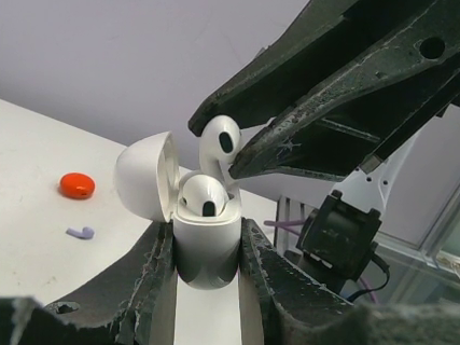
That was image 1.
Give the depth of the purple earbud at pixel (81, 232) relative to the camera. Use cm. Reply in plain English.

From where the picture was taken, the purple earbud at pixel (81, 232) is about 51.9 cm away.

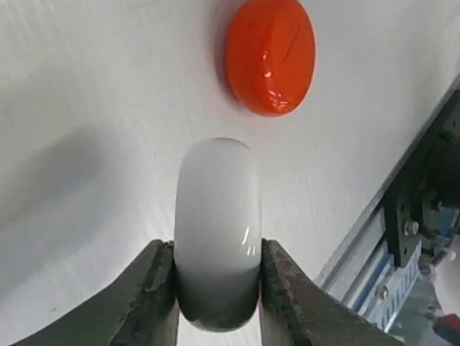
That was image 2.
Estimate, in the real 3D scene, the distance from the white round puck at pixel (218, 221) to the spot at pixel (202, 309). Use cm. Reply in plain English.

Measured point to point, the white round puck at pixel (218, 221) and the spot at pixel (202, 309) are 2.2 cm apart.

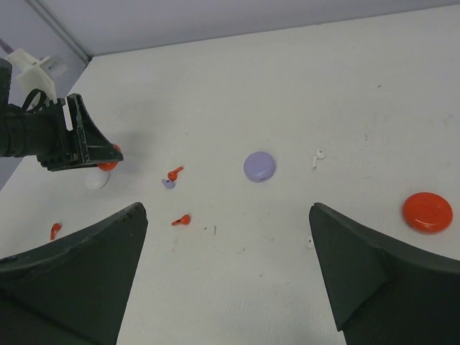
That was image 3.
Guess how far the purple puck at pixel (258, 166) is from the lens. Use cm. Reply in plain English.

The range from the camera to the purple puck at pixel (258, 166) is 43.1 cm.

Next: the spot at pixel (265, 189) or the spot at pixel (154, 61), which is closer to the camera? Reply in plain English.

Of the spot at pixel (265, 189) and the spot at pixel (154, 61), the camera is closer to the spot at pixel (265, 189).

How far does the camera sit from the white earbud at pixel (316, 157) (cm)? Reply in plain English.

The image puts the white earbud at pixel (316, 157) at a depth of 42.4 cm.

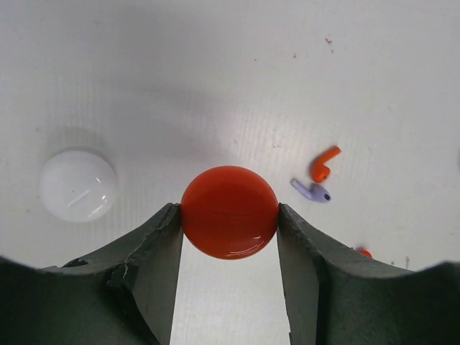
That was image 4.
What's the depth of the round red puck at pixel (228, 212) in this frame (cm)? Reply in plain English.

Measured from the camera, the round red puck at pixel (228, 212) is 13.3 cm away.

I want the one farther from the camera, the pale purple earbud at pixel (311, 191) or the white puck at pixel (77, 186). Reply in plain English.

Checking the pale purple earbud at pixel (311, 191) against the white puck at pixel (77, 186), the farther from the camera turns out to be the pale purple earbud.

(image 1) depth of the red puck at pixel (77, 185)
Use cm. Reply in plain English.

Measured from the camera, the red puck at pixel (77, 185) is 58.5 cm away.

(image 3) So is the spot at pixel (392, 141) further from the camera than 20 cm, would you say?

Yes

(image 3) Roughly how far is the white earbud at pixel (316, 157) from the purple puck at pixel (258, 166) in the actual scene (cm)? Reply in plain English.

The white earbud at pixel (316, 157) and the purple puck at pixel (258, 166) are 8.9 cm apart.

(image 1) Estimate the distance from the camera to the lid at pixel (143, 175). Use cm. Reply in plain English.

Relative to the camera, the lid at pixel (143, 175) sits at a depth of 12.1 cm.

